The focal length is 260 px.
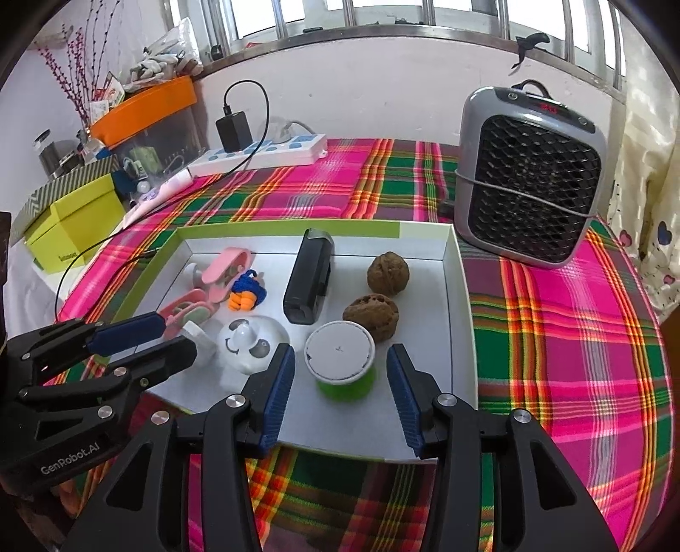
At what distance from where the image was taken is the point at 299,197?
0.280 metres

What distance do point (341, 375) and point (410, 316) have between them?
0.070m

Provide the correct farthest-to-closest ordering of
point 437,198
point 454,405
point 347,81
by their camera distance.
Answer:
1. point 347,81
2. point 437,198
3. point 454,405

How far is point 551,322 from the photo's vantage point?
14.1cm

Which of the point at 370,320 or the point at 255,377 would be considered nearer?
the point at 255,377

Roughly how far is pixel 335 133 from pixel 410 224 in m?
0.392

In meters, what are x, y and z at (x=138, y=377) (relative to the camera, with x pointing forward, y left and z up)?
(0.090, 0.093, -0.043)

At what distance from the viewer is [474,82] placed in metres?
0.304

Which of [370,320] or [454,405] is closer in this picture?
[454,405]

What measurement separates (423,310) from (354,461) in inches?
4.00

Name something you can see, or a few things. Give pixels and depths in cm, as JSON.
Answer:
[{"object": "green white-lidded cup", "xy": [342, 363], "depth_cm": 11.5}]

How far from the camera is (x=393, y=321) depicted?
0.457 ft

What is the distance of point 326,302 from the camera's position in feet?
0.584

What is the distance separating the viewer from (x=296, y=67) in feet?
1.208

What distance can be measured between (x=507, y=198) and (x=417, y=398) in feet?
0.491

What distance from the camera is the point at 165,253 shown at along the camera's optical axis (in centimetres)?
19.9

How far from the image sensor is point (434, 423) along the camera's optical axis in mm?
71

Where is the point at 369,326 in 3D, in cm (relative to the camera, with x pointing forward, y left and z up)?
(13.8, -1.6, -2.2)
